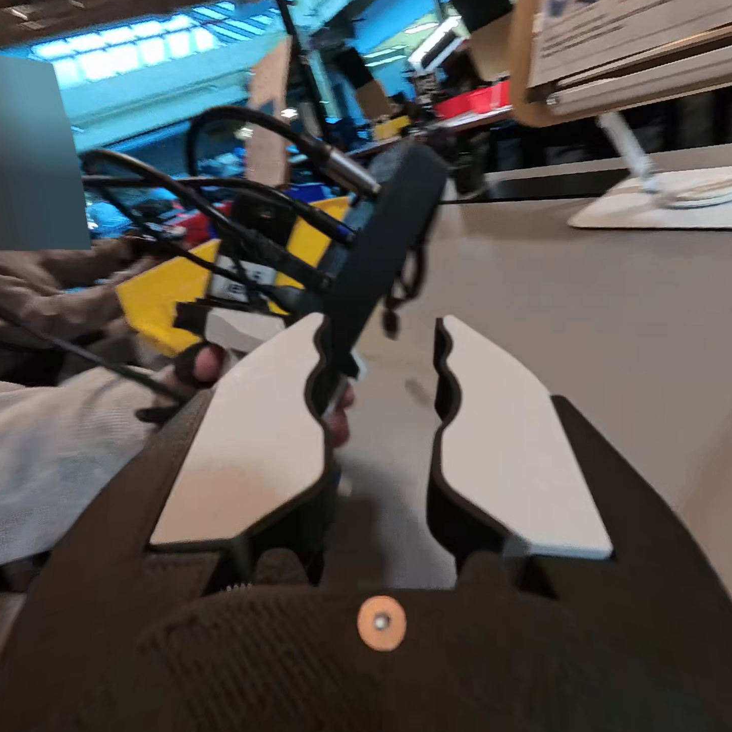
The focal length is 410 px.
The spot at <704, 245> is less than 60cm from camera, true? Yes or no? Yes.
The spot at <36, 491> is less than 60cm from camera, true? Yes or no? Yes.
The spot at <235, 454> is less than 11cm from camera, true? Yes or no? Yes.
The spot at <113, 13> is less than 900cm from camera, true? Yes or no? Yes.
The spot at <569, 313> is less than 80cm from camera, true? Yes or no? Yes.
